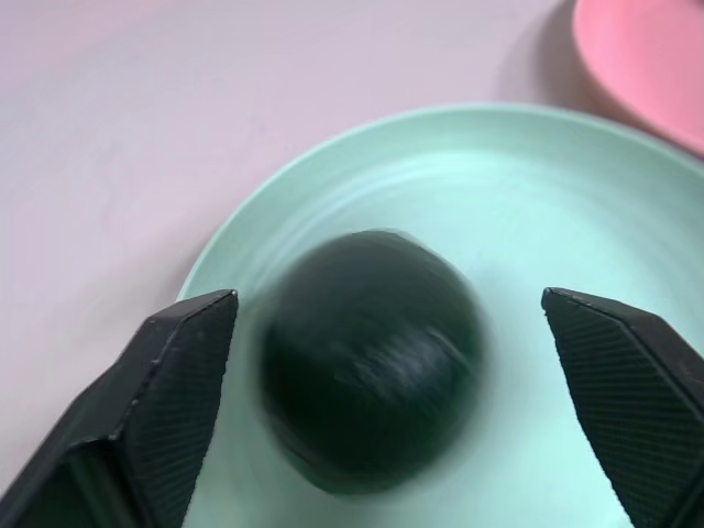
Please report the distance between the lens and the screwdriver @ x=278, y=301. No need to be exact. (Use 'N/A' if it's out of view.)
N/A
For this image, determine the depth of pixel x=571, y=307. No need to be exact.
9 cm
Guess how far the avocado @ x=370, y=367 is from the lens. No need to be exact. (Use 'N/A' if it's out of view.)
9 cm
